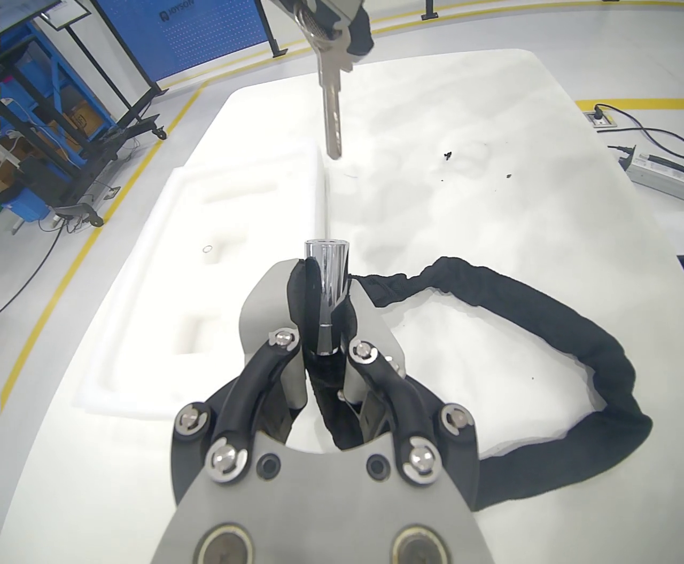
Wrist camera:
The depth at the spot at pixel <424, 123> is 35.2 centimetres.
The depth at the spot at pixel <581, 435> is 14.2 centimetres.
The depth at the spot at pixel <461, 437> is 6.7 centimetres.
The depth at the spot at pixel <166, 135> is 206.1 centimetres.
The depth at the spot at pixel <434, 110> is 36.3 centimetres.
The depth at the spot at pixel <105, 241> is 150.6 centimetres.
